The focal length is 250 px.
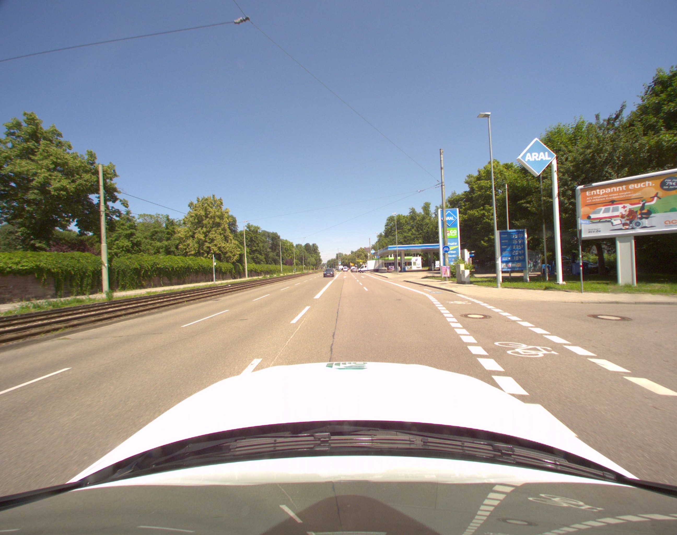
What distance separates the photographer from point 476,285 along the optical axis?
53.2 feet

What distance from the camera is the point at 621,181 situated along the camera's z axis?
41.4 feet

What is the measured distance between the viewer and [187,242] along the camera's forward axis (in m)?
42.1

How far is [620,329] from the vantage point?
571cm

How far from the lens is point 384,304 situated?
1016 cm

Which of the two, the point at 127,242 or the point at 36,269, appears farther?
the point at 127,242

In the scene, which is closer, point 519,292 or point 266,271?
point 519,292

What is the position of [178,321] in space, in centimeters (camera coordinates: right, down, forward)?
(-510, 170, 786)

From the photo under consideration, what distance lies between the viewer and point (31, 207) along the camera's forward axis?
18.9 m

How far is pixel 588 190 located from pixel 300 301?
16.0m

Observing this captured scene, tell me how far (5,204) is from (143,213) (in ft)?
138

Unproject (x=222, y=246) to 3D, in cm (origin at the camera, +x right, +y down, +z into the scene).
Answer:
(-2102, -333, 4397)

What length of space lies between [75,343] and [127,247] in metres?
48.4

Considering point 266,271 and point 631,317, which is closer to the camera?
point 631,317

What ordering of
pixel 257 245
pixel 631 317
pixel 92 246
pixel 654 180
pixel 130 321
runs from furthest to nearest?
pixel 257 245 > pixel 92 246 > pixel 654 180 > pixel 130 321 > pixel 631 317

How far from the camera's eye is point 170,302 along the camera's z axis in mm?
13292

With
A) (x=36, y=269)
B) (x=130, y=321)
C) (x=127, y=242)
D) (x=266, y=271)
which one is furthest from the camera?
(x=266, y=271)

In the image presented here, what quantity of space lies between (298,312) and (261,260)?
64.0m

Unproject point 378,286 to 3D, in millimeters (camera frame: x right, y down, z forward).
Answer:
(2722, 1587, 19524)

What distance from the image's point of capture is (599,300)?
987 cm

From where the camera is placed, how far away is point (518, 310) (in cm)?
829

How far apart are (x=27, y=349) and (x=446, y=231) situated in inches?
1047

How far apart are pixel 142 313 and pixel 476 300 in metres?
13.6
